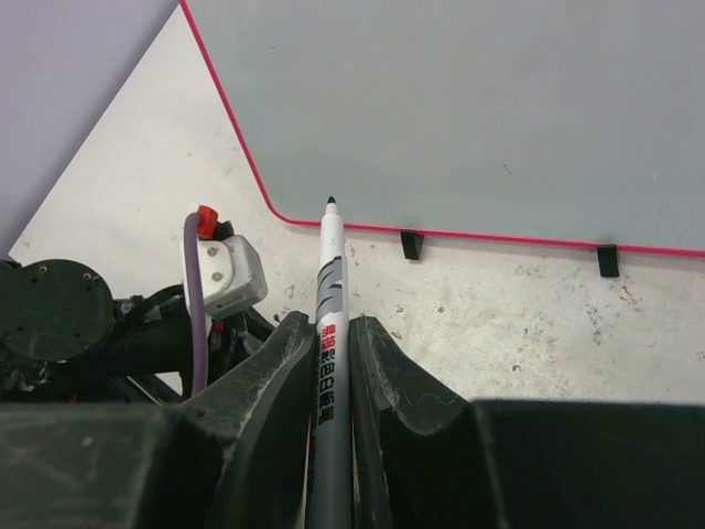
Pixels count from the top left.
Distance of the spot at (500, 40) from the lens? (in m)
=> The spot at (500, 40) sits about 0.293 m away.
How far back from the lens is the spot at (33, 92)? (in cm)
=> It's roughly 65.6 cm from the lens.
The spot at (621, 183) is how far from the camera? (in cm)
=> The spot at (621, 183) sits about 33.0 cm away.
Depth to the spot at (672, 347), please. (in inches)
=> I'd say 13.6 in.
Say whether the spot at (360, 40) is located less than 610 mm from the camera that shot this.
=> Yes.
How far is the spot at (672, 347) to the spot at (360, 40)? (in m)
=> Close to 0.310 m.
